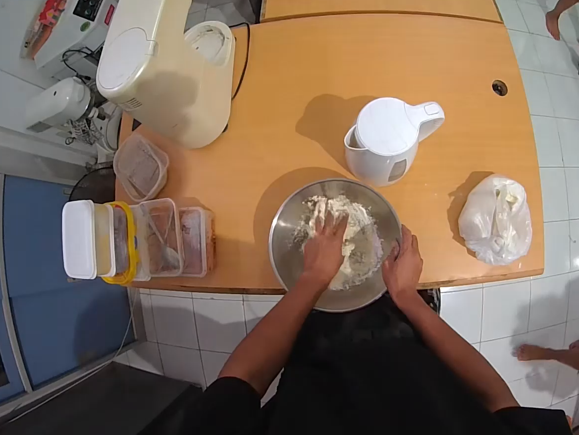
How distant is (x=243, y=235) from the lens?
0.73 metres

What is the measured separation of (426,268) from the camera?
2.133 feet

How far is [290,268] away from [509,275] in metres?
0.53

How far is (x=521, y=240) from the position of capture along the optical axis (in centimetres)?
55.6

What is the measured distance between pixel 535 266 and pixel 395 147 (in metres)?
0.52

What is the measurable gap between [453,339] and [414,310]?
93 mm

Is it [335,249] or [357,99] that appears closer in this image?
[335,249]

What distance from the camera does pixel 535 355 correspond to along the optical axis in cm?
108.1

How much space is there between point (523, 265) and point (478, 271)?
14.0cm

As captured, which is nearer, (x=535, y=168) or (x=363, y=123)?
(x=363, y=123)

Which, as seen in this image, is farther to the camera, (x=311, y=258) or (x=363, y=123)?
(x=311, y=258)

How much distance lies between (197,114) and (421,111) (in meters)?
0.45

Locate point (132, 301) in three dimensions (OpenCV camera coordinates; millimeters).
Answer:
(-901, 468, 1520)

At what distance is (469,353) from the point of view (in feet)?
1.19

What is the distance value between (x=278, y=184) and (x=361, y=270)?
0.28 metres

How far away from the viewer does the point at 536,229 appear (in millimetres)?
577

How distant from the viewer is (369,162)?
0.64 meters

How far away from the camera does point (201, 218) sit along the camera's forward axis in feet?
2.21

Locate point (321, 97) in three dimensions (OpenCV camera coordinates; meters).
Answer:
(0.073, -0.293, 0.706)

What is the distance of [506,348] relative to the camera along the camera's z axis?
45.00 inches

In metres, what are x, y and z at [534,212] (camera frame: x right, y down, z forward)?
(0.598, -0.010, 0.574)
